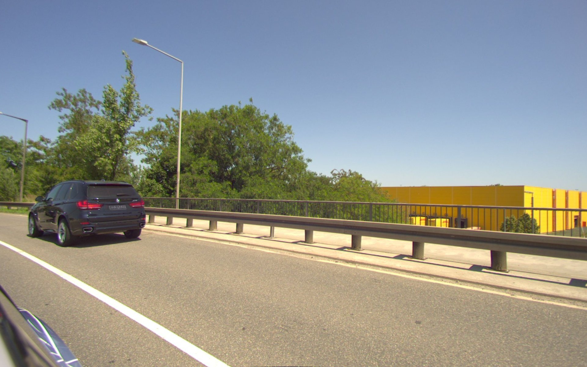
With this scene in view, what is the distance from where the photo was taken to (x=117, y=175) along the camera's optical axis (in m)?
22.0

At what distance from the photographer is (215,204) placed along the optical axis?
1624 centimetres

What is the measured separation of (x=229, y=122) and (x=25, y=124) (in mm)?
25520

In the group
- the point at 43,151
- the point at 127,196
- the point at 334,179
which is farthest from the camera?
the point at 334,179

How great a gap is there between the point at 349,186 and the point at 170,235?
22414 millimetres

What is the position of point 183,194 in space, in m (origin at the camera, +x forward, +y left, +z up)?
(15.91, 5.50, -0.63)

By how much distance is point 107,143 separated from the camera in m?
20.4

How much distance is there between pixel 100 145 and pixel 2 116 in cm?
1683

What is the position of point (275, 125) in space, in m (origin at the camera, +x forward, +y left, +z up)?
(23.49, 1.06, 4.28)

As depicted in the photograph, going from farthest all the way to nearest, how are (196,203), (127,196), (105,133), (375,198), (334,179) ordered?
(334,179) → (375,198) → (105,133) → (196,203) → (127,196)

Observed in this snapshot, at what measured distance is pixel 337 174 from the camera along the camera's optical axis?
1554 inches

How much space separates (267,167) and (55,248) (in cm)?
1437

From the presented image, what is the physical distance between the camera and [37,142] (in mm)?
23407

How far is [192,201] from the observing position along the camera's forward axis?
50.2ft

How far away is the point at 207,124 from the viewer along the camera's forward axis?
70.2ft

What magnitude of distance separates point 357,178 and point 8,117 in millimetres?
35413

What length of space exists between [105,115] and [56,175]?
34.3 feet

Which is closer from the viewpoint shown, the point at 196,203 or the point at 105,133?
the point at 196,203

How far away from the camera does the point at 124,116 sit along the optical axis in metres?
22.5

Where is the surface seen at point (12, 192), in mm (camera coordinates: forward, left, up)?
(37419, 33851, -1231)

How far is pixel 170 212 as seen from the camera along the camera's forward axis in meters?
11.1

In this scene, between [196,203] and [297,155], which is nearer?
[196,203]

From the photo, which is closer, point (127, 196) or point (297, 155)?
point (127, 196)
